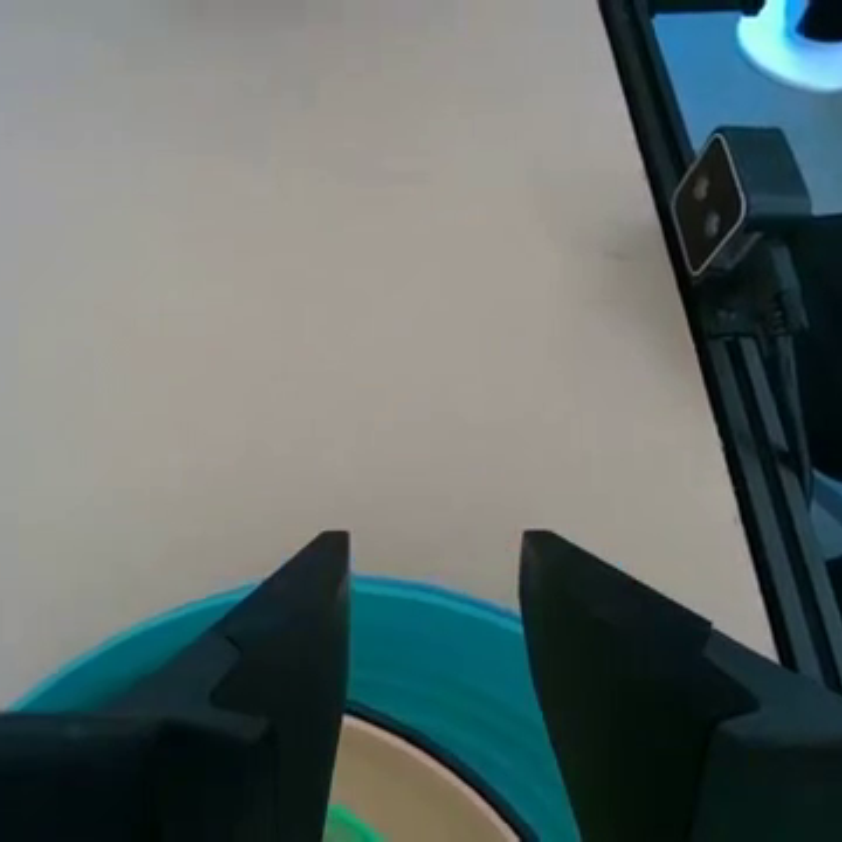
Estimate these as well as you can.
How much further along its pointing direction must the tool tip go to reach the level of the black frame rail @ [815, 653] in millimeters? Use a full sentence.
Counting only the direction the gripper points, the black frame rail @ [815, 653] is ahead of the jaw tips by 120 millimetres.
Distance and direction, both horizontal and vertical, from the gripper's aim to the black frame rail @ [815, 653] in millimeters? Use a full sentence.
To center the black frame rail @ [815, 653] on the tool axis, the gripper moves 145 millimetres to the right and 106 millimetres down.
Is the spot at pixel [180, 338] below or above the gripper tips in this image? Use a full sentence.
The spot at pixel [180, 338] appears above the gripper tips in the image.
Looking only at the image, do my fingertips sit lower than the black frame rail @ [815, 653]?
No.
